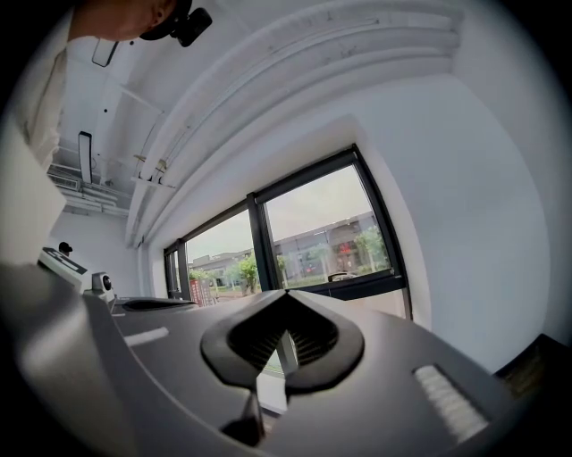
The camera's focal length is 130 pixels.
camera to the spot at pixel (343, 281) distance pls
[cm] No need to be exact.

Close to 72 centimeters.

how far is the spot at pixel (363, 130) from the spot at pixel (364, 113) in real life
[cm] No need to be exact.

Close to 10 centimeters.

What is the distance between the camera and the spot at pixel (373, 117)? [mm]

Approximately 468 millimeters.

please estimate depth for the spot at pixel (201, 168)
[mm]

It's 903 millimeters away.

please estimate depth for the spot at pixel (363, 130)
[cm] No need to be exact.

51 centimeters.

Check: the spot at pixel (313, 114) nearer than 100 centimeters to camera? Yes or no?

yes

